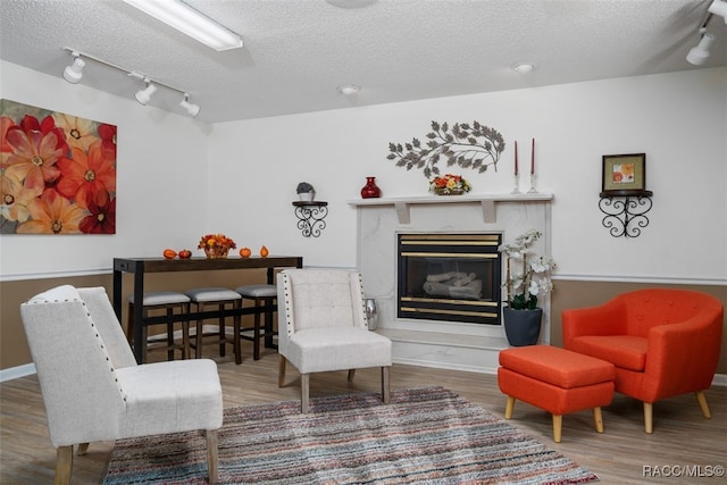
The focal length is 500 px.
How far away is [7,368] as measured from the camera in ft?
12.4

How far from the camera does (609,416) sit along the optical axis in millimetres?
3080

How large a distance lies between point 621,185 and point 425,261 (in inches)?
71.4

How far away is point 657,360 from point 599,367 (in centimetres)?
33

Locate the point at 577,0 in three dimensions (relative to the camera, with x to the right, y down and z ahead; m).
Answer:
(1.17, -1.32, 2.72)

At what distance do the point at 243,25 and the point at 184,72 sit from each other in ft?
3.67

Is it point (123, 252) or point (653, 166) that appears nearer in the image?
point (653, 166)

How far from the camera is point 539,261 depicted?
4.19 m

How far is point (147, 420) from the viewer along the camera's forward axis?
6.67 feet

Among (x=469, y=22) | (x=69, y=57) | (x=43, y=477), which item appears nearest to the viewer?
(x=43, y=477)

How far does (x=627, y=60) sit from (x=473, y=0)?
63.4 inches

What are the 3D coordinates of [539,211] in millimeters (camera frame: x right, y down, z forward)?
(1519, -266, 4305)

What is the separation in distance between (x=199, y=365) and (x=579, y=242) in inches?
126

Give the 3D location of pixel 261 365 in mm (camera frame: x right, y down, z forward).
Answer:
(-871, 1051, 4258)

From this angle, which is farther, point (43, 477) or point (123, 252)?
point (123, 252)

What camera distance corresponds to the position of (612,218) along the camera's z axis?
4.06m

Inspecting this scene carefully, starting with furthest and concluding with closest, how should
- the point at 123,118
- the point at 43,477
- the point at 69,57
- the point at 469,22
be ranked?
the point at 123,118
the point at 69,57
the point at 469,22
the point at 43,477

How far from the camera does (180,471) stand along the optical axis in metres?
2.29

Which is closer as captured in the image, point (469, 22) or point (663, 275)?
point (469, 22)

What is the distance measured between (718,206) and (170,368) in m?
3.98

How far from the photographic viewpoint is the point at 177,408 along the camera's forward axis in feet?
6.78

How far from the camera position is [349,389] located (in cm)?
358

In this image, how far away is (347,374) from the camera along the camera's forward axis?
3979 millimetres
